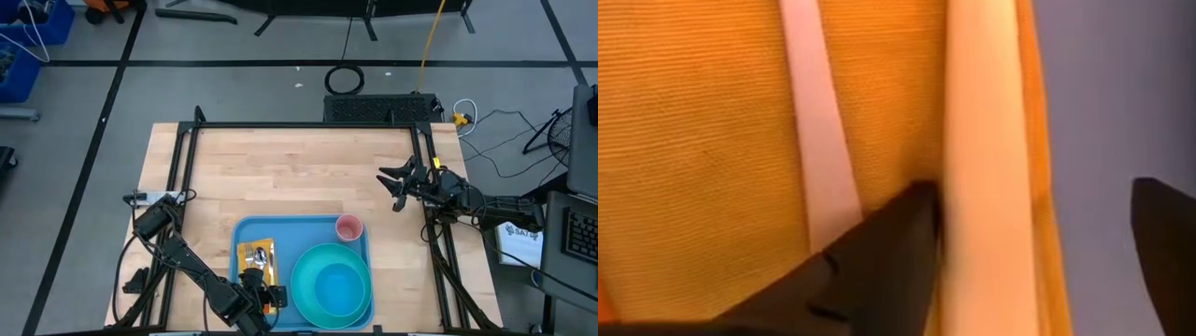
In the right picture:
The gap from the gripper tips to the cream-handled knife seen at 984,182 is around 14 mm.
